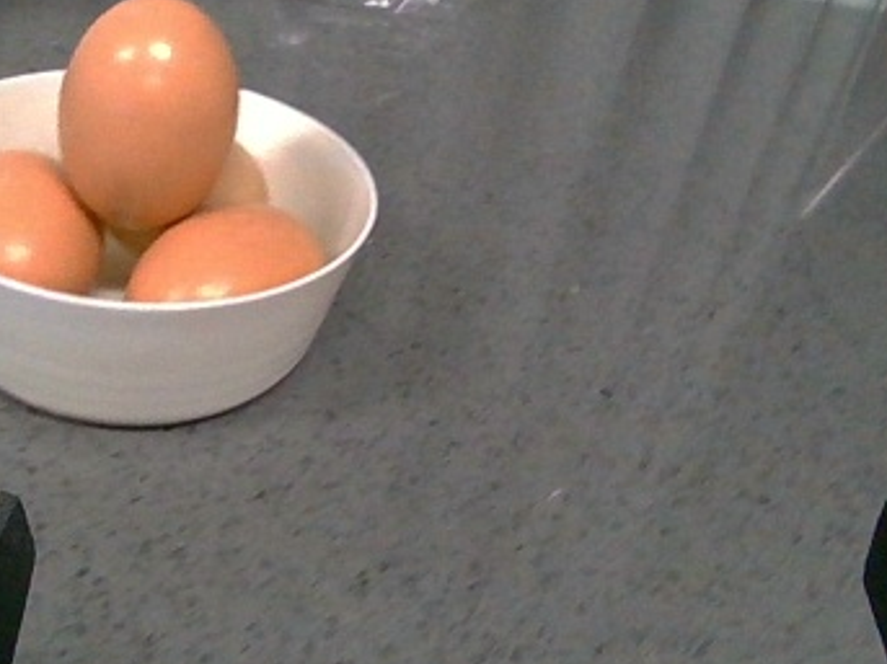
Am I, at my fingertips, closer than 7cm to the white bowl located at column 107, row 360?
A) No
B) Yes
A
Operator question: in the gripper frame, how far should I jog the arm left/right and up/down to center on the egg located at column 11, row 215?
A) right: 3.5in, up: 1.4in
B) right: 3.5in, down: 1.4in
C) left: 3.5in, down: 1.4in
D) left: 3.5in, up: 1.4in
C
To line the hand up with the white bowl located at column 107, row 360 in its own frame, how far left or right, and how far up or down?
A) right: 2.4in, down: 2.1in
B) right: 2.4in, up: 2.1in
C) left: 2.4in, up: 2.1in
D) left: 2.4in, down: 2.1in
D
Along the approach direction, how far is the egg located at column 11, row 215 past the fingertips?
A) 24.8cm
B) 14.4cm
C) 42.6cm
B
